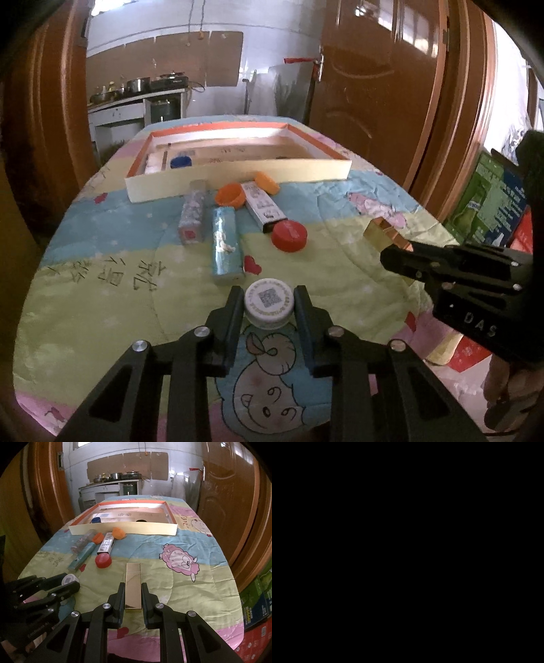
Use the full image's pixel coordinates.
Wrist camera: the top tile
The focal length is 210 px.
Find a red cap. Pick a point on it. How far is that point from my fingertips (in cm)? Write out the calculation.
Where the fingertips would meet: pixel (269, 291), depth ≈ 13.1 cm
Red cap: pixel (289, 234), depth ≈ 16.9 cm
Ahead = object depth − fingertip depth = 16.9 − 13.1 = 3.8 cm
Right of the fingertips ≈ 1.6 cm
Down from the fingertips ≈ -3.7 cm
Straight-line distance = √(ahead² + right² + down²) = √(3.8² + 1.6² + (-3.7)²) = 5.5 cm
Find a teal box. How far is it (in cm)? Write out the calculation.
Position in the image: (224, 244)
Opposite edges: (212, 243), (239, 243)
Apparent size = 239 − 212 = 27 px
Physical size ≈ 2.1 cm
Depth = focal length × physical size / apparent size = 210 × 2.1 / 27 = 16.3 cm
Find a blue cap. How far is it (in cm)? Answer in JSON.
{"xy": [179, 163], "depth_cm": 24.8}
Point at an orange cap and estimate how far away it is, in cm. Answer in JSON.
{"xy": [231, 198], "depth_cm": 20.2}
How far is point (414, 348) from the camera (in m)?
0.11
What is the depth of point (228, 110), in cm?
184.7
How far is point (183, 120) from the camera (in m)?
0.57
